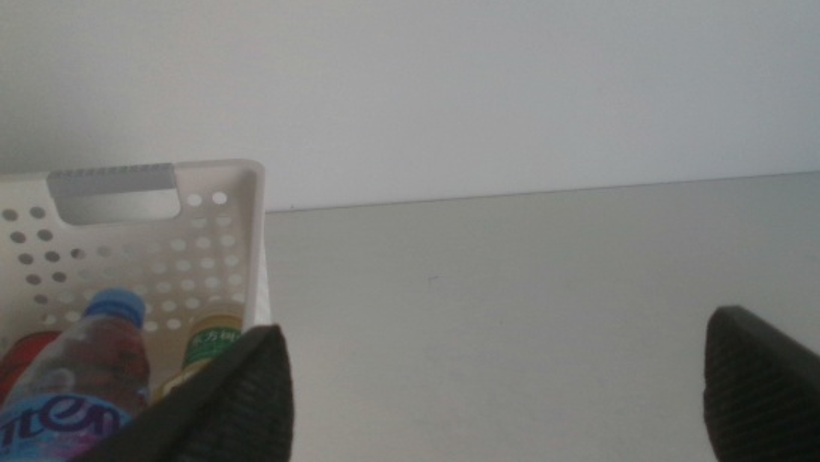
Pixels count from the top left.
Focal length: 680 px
What's the distance between the gripper's fingertips and the red can seen at 18,354, in cm?
43.2
The bottle seen at 79,394: lateral and vertical shift needed to align the TCP, in cm? Count right and up as positive.
(-19.8, -13.8)
Along the gripper's forward direction, how far do the fingertips have left to the bottle seen at 79,394, in cm?
17.3
